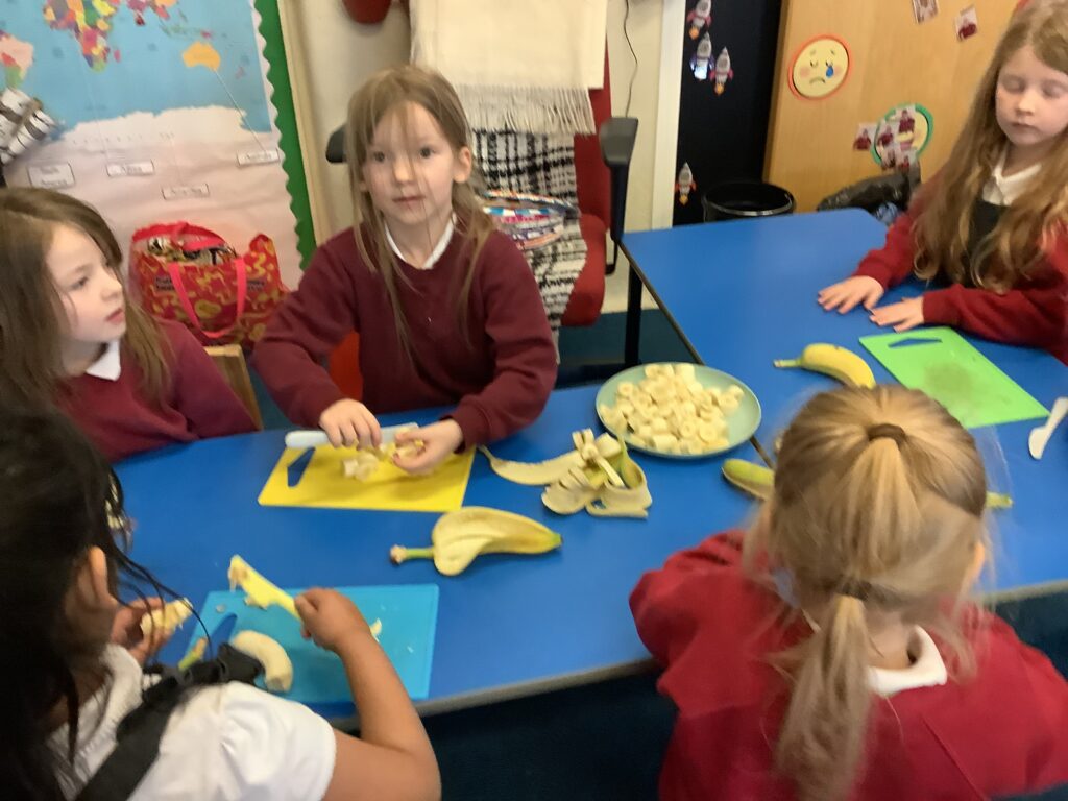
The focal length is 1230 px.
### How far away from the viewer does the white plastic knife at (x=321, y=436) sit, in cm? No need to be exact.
159 cm

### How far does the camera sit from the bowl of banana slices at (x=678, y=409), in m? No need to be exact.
1.65 m

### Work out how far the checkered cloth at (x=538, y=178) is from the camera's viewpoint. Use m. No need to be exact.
2.62 m

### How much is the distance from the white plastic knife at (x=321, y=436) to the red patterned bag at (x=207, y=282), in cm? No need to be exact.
131 cm

